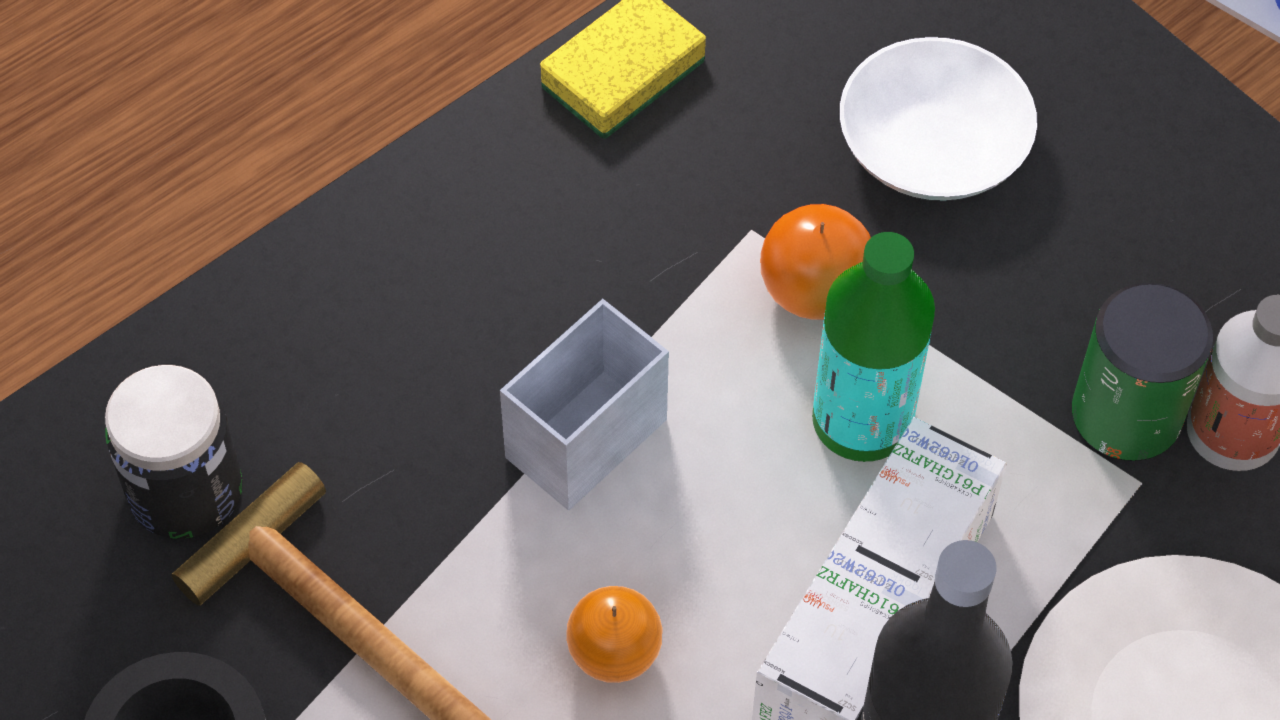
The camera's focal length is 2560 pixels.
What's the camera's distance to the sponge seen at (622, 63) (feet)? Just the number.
6.0
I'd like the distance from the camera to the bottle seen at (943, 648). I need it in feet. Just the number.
4.5
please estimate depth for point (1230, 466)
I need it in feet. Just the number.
5.5
